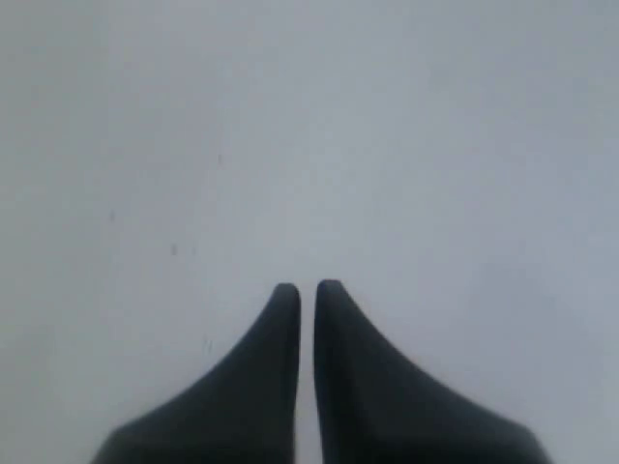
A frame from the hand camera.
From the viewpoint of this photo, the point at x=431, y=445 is 2.0 inches away.
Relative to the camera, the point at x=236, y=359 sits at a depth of 3.1 inches.
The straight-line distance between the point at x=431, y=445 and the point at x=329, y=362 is 1.5 inches.
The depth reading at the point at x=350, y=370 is 3.0 inches.
